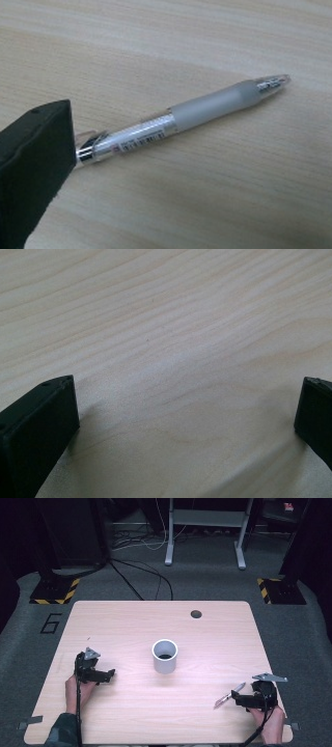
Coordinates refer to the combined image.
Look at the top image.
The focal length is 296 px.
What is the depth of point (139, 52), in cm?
15.7
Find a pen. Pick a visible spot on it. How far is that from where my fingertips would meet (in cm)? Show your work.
Where the fingertips would meet: at (204, 109), depth ≈ 11.2 cm
Pen: at (183, 119), depth ≈ 13.0 cm
Forward = object depth − fingertip depth = 13.0 − 11.2 = 1.8 cm
Right of the fingertips ≈ -0.8 cm
Down from the fingertips ≈ 0.6 cm
Total distance = √(forward² + right² + down²) = √(1.8² + (-0.8)² + 0.6²) = 2.1 cm
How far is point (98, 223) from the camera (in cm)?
12.5
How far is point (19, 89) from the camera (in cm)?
15.7
